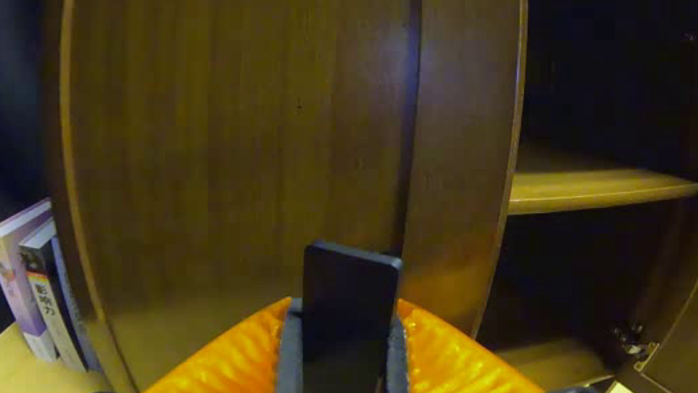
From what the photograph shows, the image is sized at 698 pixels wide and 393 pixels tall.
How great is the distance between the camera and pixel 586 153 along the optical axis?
47.5cm

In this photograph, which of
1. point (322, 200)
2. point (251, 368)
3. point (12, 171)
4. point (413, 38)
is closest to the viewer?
point (251, 368)

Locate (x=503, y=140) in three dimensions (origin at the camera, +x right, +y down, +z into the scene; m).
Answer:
(0.051, -0.019, 0.135)

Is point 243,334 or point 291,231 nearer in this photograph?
point 243,334

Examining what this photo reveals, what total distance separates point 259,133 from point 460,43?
92 millimetres

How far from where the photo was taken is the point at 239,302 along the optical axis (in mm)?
214

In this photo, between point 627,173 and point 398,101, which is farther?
point 627,173

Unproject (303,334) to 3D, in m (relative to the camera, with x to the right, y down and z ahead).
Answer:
(-0.014, 0.052, 0.134)

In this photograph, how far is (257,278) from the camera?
0.662 feet

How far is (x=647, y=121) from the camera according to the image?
39.4 cm

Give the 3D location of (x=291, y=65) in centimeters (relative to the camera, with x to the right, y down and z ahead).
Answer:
(-2.3, -5.8, 16.0)

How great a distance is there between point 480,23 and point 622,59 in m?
0.432

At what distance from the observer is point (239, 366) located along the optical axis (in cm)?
10.5

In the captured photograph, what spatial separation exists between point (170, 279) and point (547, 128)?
584mm

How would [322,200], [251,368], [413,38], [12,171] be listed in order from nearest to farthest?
1. [251,368]
2. [413,38]
3. [322,200]
4. [12,171]

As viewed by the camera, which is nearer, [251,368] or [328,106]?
[251,368]

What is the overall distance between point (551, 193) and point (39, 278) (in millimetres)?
547

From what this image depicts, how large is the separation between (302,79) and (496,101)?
0.075m

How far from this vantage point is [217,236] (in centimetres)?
20.5

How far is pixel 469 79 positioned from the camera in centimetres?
13.3

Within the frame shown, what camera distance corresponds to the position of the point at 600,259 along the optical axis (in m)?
0.501

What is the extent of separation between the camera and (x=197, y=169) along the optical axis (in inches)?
7.79

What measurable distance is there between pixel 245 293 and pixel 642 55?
480mm
